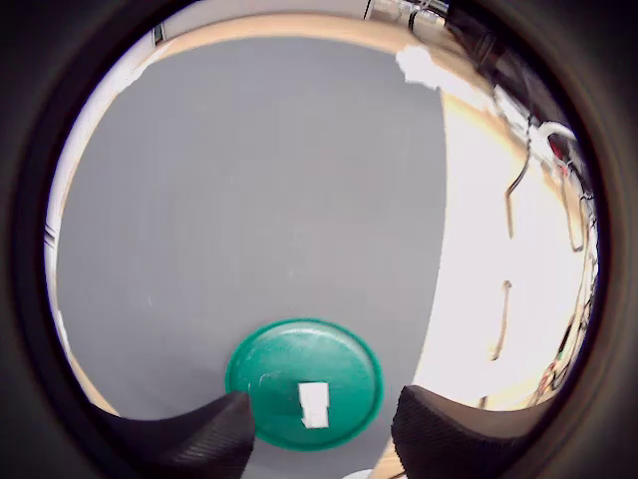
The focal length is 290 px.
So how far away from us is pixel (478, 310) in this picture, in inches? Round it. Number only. 6
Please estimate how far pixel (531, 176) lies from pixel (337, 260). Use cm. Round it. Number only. 22
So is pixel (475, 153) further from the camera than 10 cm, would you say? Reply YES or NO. YES
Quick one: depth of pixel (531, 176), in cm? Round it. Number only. 18
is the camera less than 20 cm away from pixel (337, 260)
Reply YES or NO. YES
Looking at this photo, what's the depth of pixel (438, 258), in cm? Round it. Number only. 15
